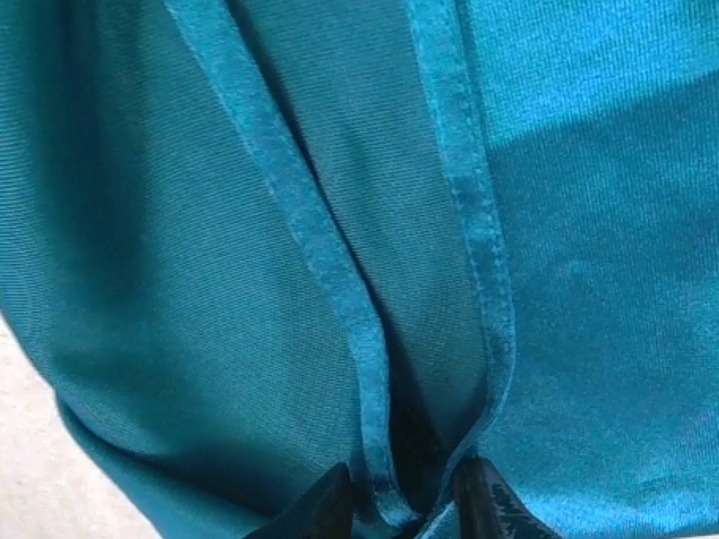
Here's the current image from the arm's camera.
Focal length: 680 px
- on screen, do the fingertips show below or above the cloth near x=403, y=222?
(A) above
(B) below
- (B)
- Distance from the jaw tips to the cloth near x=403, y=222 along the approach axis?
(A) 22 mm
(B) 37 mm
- (A)
